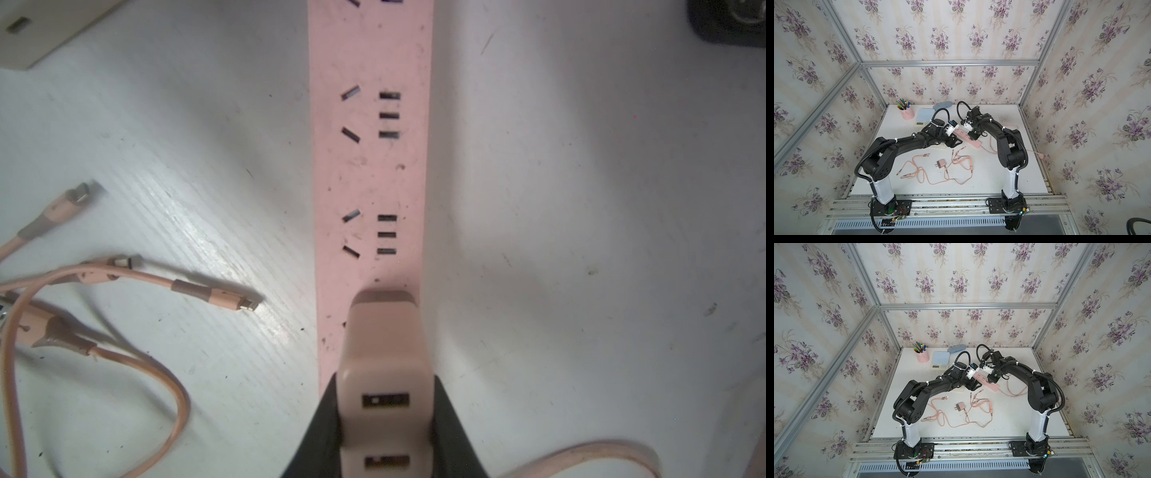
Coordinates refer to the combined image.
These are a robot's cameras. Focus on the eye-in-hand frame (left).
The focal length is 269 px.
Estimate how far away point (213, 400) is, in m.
0.134
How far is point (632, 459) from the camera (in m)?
0.149
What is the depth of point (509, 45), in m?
0.103
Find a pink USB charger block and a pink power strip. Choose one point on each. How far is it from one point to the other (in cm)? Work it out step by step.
Pink USB charger block: pixel (383, 359), depth ≈ 6.5 cm
Pink power strip: pixel (369, 166), depth ≈ 8.7 cm
Difference in the image plane ≈ 4.9 cm
Depth difference = 8.7 - 6.5 = 2.2 cm
Total distance = √(difference in the image plane² + depth difference²) = √(4.9² + 2.2²) = 5.4 cm
